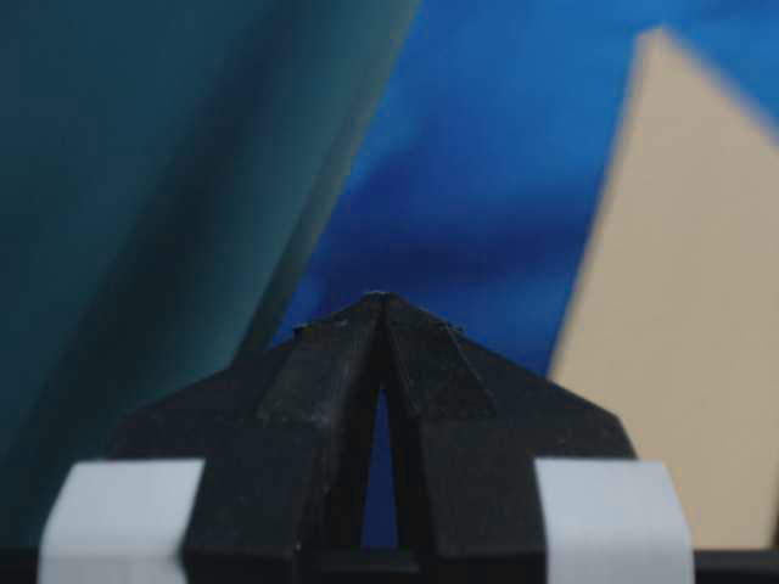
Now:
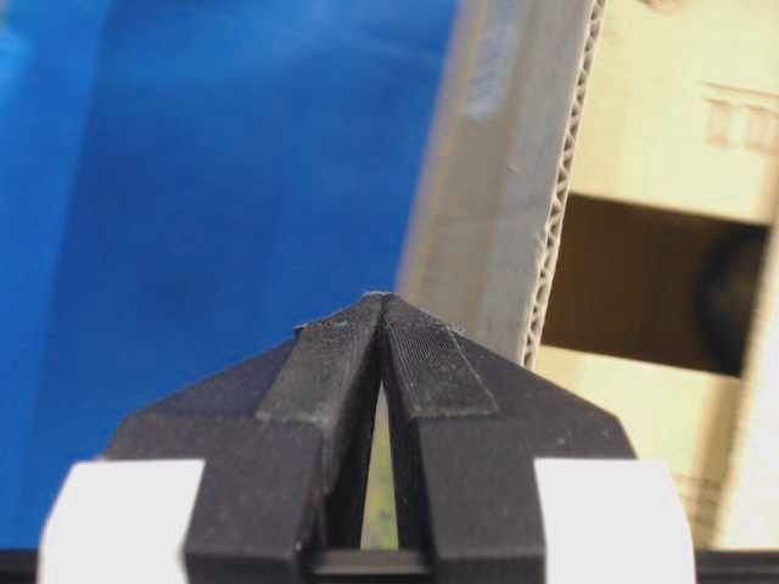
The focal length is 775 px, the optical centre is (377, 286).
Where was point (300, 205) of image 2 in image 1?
hidden
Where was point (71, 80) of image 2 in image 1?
hidden
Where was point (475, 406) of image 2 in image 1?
on the gripper
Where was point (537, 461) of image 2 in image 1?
on the gripper
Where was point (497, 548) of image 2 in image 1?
on the gripper
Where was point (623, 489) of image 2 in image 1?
on the gripper
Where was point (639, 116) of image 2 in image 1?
out of view
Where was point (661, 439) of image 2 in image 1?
out of view
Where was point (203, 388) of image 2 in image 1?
on the gripper
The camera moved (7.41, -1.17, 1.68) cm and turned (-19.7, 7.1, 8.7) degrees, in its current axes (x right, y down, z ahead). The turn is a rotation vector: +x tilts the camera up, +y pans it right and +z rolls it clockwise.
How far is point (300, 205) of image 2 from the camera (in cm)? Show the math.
In image 1: hidden, so can't triangulate
Estimated depth ≈ 35.4 cm
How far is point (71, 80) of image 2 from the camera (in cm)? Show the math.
In image 1: hidden, so can't triangulate
Estimated depth ≈ 36.1 cm
